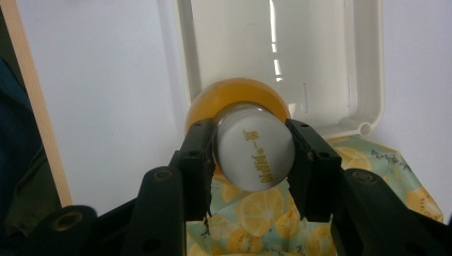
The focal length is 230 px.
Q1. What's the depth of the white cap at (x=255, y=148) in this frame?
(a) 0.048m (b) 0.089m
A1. b

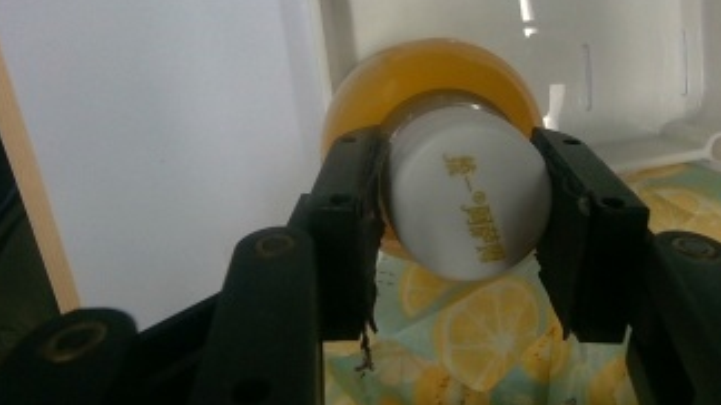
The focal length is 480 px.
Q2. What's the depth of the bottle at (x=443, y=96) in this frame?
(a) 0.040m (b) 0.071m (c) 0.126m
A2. c

